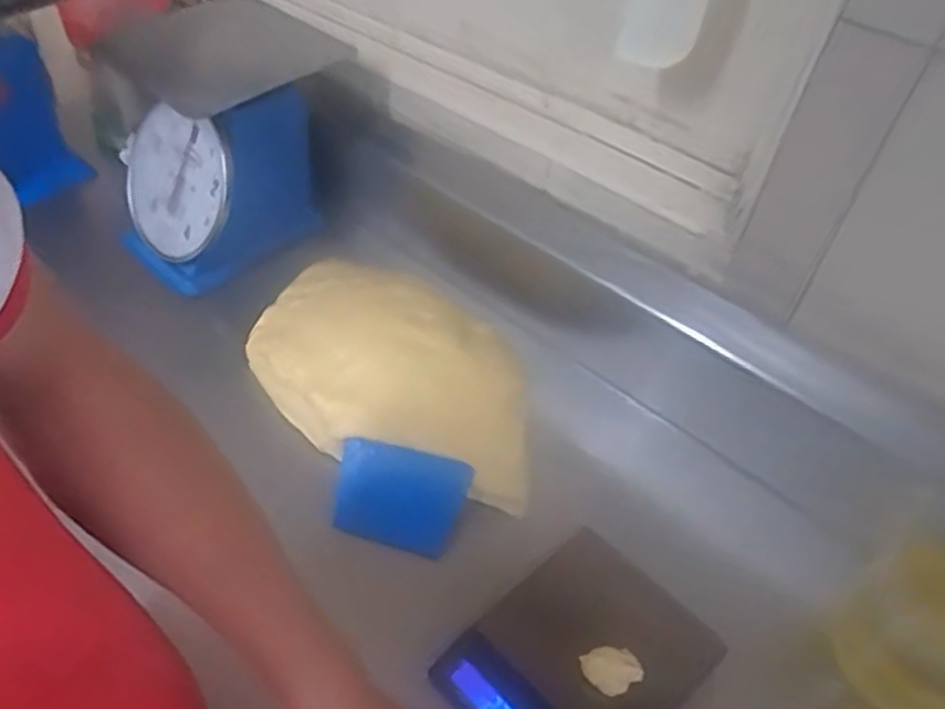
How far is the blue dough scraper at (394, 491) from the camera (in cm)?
74.5
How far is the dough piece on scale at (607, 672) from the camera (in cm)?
60.7
